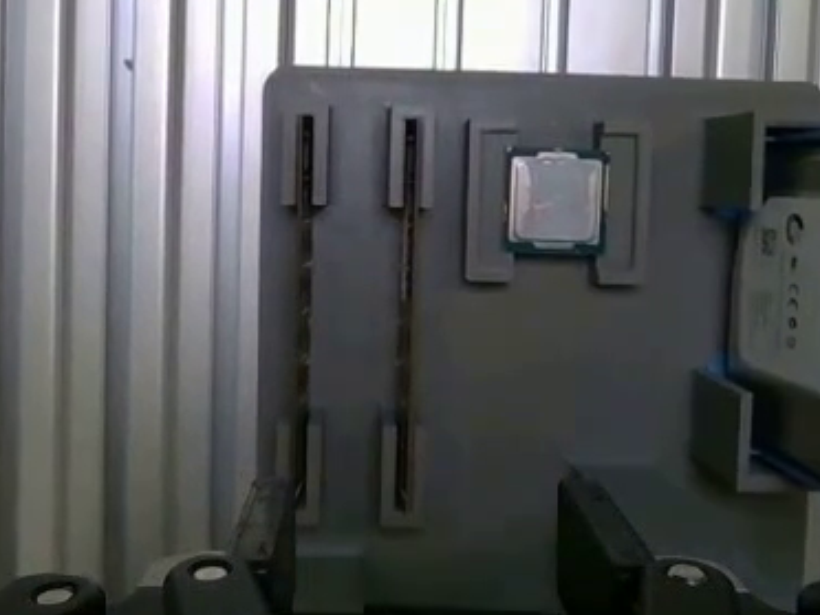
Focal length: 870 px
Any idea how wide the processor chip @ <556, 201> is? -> Around 3.4cm, I'd say.
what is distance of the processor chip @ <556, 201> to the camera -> Close to 30.3cm.
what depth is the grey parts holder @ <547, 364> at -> 31.7cm or so.
